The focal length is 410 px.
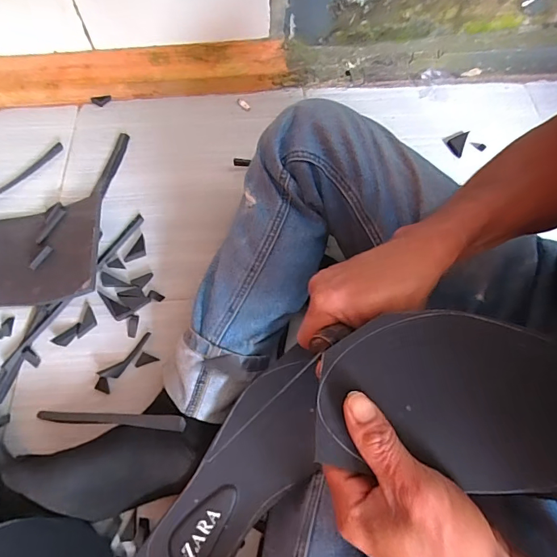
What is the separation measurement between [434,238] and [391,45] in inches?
22.30

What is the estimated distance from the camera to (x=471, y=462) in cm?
24.5

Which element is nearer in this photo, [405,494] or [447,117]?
[405,494]

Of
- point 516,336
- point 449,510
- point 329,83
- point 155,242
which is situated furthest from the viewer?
point 329,83

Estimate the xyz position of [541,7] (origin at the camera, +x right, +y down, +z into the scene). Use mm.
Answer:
(440, -455, 683)

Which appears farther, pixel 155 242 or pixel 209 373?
pixel 155 242

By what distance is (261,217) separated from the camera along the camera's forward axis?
1.467ft

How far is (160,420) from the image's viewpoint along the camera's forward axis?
0.42 metres

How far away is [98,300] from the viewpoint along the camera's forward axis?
1.760 feet

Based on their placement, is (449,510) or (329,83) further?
(329,83)

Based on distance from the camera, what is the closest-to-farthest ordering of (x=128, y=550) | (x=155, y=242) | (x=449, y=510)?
1. (x=449, y=510)
2. (x=128, y=550)
3. (x=155, y=242)

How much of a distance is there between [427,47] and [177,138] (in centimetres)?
46.4

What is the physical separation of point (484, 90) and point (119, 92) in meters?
0.64

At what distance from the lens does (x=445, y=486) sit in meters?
0.23

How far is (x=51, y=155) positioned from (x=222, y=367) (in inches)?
18.50

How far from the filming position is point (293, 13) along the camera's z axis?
64.9 centimetres

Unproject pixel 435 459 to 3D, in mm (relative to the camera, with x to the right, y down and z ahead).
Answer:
(88, 102, 243)

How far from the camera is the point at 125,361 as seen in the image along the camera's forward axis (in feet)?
1.65

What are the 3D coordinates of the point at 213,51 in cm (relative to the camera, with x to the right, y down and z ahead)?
(-11.2, -39.0, 67.5)

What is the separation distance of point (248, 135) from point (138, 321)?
351mm

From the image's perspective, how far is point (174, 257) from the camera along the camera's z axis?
1.871ft

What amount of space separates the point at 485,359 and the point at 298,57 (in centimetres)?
62.0

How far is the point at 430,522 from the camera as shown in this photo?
21.3 cm
